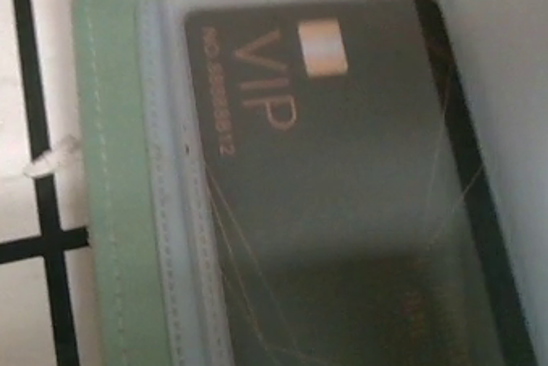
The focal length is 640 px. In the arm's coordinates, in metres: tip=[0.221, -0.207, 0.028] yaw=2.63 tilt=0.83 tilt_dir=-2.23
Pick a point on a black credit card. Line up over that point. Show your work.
Black credit card: at (361, 230)
Spot straight below the gripper: (256, 339)
Error right in the picture ≈ 0.019 m
Error up in the picture ≈ 0.019 m
Picture right, in the arm's axes = (cos(yaw), sin(yaw)) = (cos(2.63), sin(2.63)) = (-0.872, 0.490)
Picture up, in the arm's axes = (-sin(yaw), cos(yaw)) = (-0.490, -0.872)
Move = error right × picture right + error up × picture up = 0.019 × (-0.872, 0.490) + 0.019 × (-0.490, -0.872) = (-0.026, -0.007) m
Target = tip + move = (0.221, -0.207) + (-0.026, -0.007) = (0.195, -0.214) m
Length of the move = √((-0.026)² + (-0.007)²) = 0.027 m
Lined up before the move (within 0.02 m)? 0.027 ≥ 0.02, so no
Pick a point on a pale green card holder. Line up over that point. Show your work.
Pale green card holder: at (122, 248)
Spot straight below the gripper: (256, 339)
Error right in the picture ≈ -0.023 m
Error up in the picture ≈ 0.015 m
Picture right, in the arm's axes = (cos(yaw), sin(yaw)) = (cos(2.63), sin(2.63)) = (-0.872, 0.490)
Picture up, in the arm's axes = (-sin(yaw), cos(yaw)) = (-0.490, -0.872)
Move = error right × picture right + error up × picture up = -0.023 × (-0.872, 0.490) + 0.015 × (-0.490, -0.872) = (0.013, -0.024) m
Target = tip + move = (0.221, -0.207) + (0.013, -0.024) = (0.234, -0.231) m
Length of the move = √(0.013² + (-0.024)²) = 0.027 m
Lined up before the move (within 0.02 m)? 0.027 ≥ 0.02, so no
